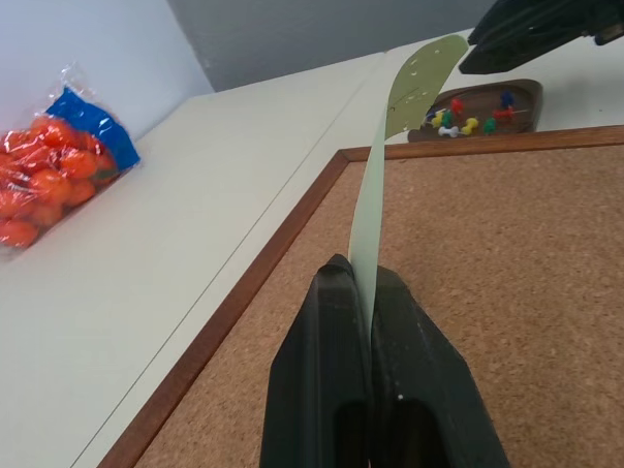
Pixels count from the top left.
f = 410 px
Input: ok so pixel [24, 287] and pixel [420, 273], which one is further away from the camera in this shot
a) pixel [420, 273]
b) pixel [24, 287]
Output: b
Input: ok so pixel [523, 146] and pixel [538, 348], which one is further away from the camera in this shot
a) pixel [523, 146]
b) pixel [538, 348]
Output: a
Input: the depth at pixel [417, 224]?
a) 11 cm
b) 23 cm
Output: b
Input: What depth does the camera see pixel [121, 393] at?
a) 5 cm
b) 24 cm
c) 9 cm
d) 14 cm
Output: b
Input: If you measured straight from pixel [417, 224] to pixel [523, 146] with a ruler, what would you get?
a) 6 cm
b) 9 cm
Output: b
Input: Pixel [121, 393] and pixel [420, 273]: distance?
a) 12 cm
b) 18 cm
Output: b
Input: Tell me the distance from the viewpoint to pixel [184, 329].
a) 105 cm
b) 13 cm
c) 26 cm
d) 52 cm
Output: c
